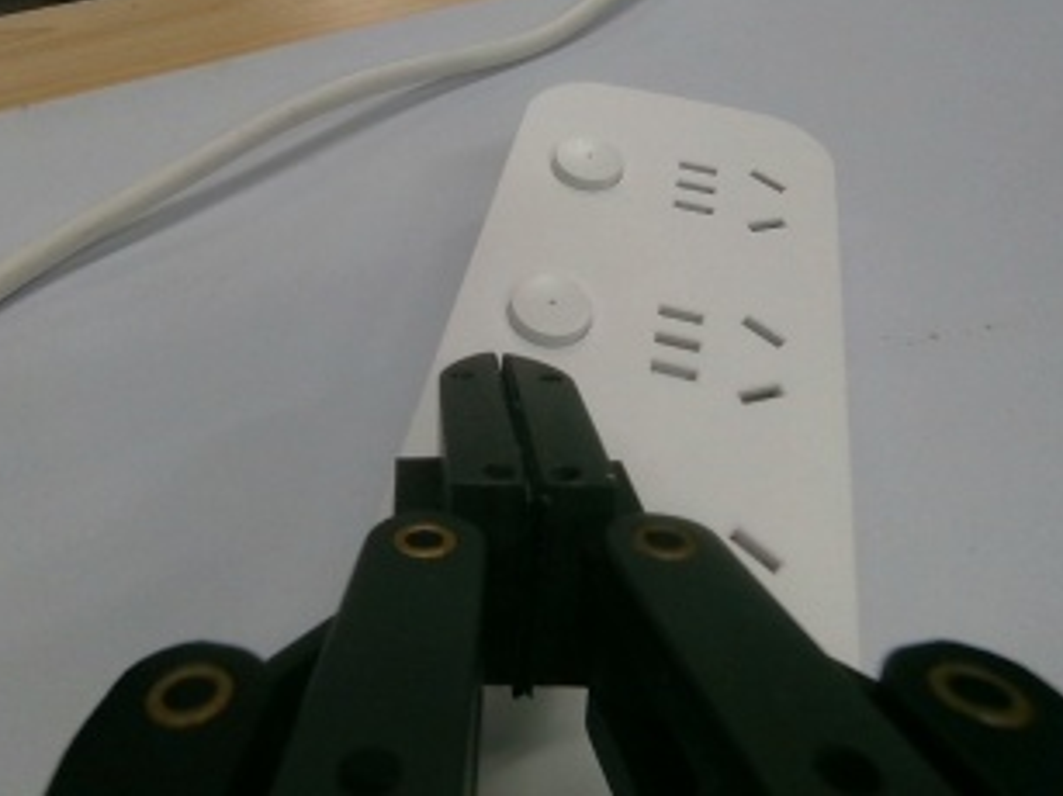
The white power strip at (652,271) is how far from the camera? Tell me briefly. Approximately 5.4 in.
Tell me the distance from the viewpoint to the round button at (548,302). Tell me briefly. Approximately 5.1 in.
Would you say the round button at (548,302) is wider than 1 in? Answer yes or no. no
